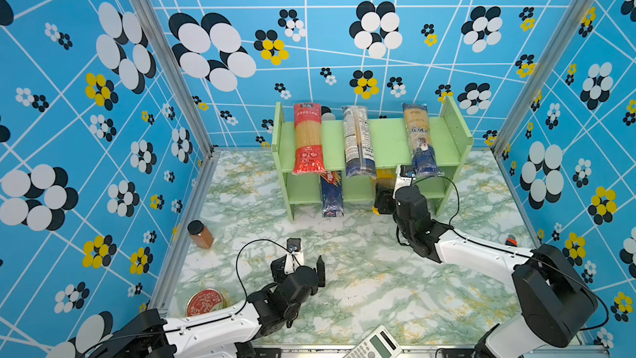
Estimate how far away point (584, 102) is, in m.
0.838
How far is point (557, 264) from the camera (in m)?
0.468
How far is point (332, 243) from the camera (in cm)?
96.8
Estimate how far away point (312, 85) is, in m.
1.053
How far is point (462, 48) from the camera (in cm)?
94.2
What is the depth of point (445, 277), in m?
0.890
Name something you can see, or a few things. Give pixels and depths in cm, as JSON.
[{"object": "clear grey spaghetti bag", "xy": [359, 156], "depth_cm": 78.5}, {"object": "blue Barilla pasta box", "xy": [332, 195], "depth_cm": 88.0}, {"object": "red spaghetti bag", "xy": [308, 154], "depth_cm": 77.7}, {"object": "spice jar black lid", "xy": [195, 227], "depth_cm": 89.7}]
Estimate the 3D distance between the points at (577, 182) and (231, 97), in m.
1.123
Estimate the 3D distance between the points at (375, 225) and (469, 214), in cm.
32.8
